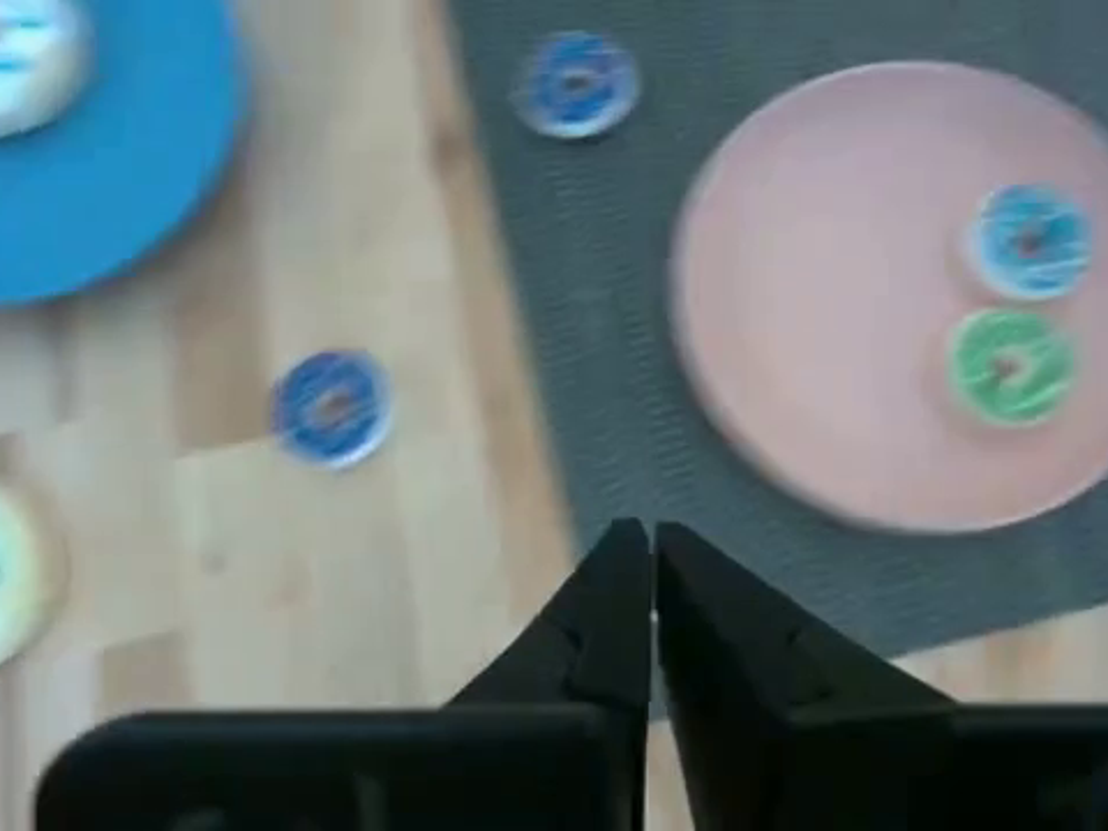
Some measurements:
- If a sorter got both items wrong, which would it have put in the 'large' bin: the green-iced donut at (1007, 347) or the pink plate at (829, 289)?
- the green-iced donut
- Held at the same distance in front of a wrist camera, which would block more of the view, the pink plate at (829, 289) or the green-iced donut at (1007, 347)?
- the pink plate
- After spinning the image half a turn, is the pink plate at (829, 289) on the left-hand side?
- yes
